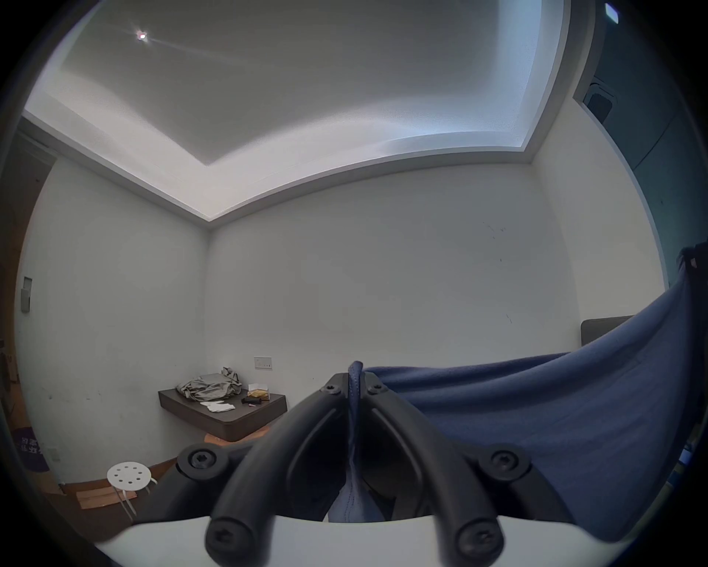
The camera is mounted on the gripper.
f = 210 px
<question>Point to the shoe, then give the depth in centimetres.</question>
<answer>This image doesn't seem to have a shoe in it.</answer>
<question>Quick one: depth of point (246, 145) in centimetres?</question>
<answer>Approximately 133 cm.</answer>
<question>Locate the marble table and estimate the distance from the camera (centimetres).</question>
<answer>This photo doesn't show any marble table.</answer>
<question>Can you see the crumpled grey cloth?</question>
<answer>Yes.</answer>
<question>Report the depth value at point (208, 145). In centimetres, please.</question>
<answer>Around 121 cm.</answer>
